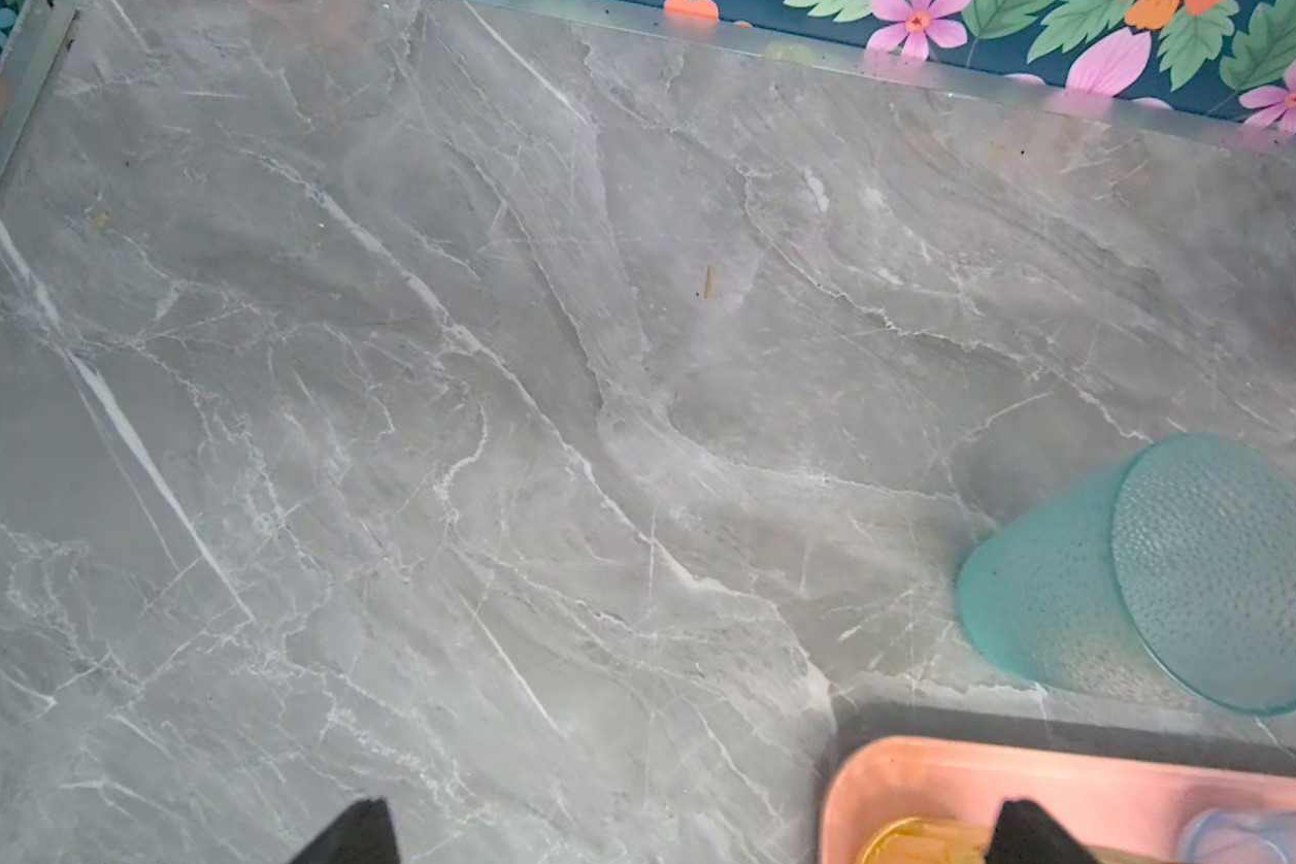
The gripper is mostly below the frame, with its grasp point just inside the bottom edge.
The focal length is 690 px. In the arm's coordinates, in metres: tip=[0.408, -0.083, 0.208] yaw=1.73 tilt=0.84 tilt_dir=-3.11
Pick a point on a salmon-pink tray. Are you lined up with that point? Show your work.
Salmon-pink tray: at (1122, 803)
Going straight down, the gripper lands at: (624, 773)
Gap right in the image ≈ 0.212 m
Gap up in the image ≈ -0.015 m
Image right, in the arm's axes = (cos(yaw), sin(yaw)) = (cos(1.73), sin(1.73)) = (-0.159, 0.987)
Image up, in the arm's axes = (-sin(yaw), cos(yaw)) = (-0.987, -0.159)
Move = gap right × image right + gap up × image up = 0.212 × (-0.159, 0.987) + (-0.015) × (-0.987, -0.159) = (-0.019, 0.212) m
Target = tip + move = (0.408, -0.083) + (-0.019, 0.212) = (0.389, 0.129) m
Length of the move = √((-0.019)² + 0.212²) = 0.213 m
Lined up (within 0.02 m)? 0.213 ≥ 0.02, so no
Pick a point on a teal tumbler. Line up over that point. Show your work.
Teal tumbler: at (1169, 575)
Going straight down, the gripper lands at: (624, 773)
Gap right in the image ≈ 0.153 m
Gap up in the image ≈ 0.052 m
Image right, in the arm's axes = (cos(yaw), sin(yaw)) = (cos(1.73), sin(1.73)) = (-0.159, 0.987)
Image up, in the arm's axes = (-sin(yaw), cos(yaw)) = (-0.987, -0.159)
Move = gap right × image right + gap up × image up = 0.153 × (-0.159, 0.987) + 0.052 × (-0.987, -0.159) = (-0.076, 0.143) m
Target = tip + move = (0.408, -0.083) + (-0.076, 0.143) = (0.332, 0.060) m
Length of the move = √((-0.076)² + 0.143²) = 0.162 m
Lined up before the move (within 0.02 m)? 0.162 ≥ 0.02, so no
